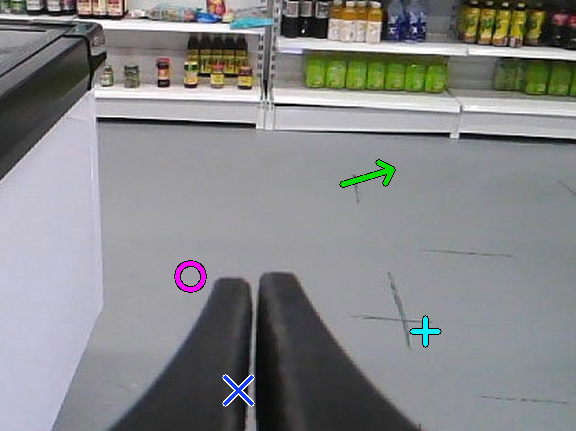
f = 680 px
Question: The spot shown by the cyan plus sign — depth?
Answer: 177 cm.

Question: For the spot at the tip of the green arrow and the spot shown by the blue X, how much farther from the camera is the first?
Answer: 268 cm.

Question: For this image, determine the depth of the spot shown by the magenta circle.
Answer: 192 cm.

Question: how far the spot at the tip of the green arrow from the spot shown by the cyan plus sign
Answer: 110 cm.

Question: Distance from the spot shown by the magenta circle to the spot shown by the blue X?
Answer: 186 cm.

